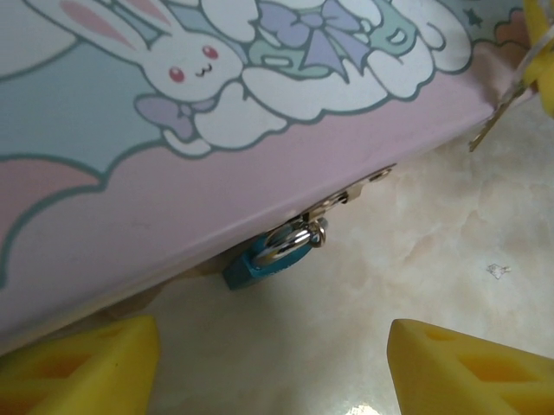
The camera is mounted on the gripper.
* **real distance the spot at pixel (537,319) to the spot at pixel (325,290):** 117mm.
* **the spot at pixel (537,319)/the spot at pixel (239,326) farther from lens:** The spot at pixel (537,319).
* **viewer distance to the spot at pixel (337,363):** 120mm.
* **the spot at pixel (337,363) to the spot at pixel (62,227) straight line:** 99mm.
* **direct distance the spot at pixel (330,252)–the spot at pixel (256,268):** 40mm.
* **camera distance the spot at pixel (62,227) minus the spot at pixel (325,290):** -66mm.
